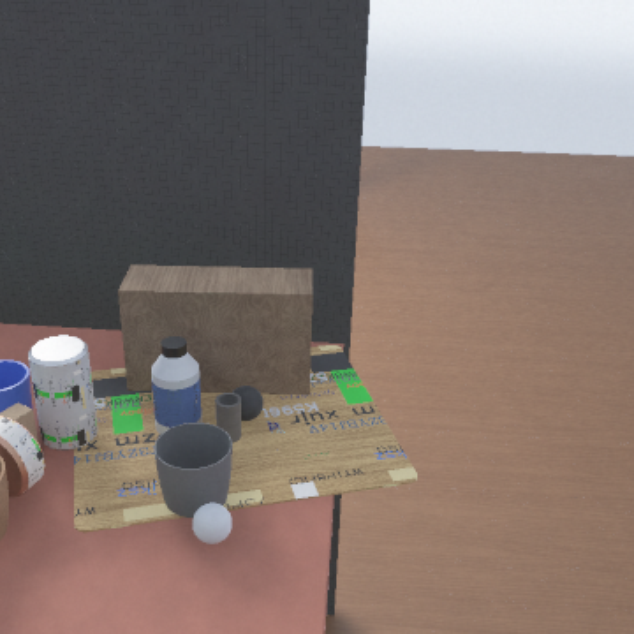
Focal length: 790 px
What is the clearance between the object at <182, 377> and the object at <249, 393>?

About 34mm

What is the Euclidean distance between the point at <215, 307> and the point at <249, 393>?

About 115mm

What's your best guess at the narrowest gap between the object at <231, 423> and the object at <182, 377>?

About 24mm

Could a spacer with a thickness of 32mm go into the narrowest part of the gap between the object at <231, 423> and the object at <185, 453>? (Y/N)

Y

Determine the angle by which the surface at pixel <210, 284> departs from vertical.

About 89 deg

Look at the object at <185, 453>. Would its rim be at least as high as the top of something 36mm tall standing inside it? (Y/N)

Y

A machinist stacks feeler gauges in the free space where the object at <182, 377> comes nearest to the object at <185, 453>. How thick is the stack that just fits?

About 68mm

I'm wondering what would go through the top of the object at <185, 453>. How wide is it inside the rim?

About 78mm

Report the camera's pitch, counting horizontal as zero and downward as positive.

About 28 deg

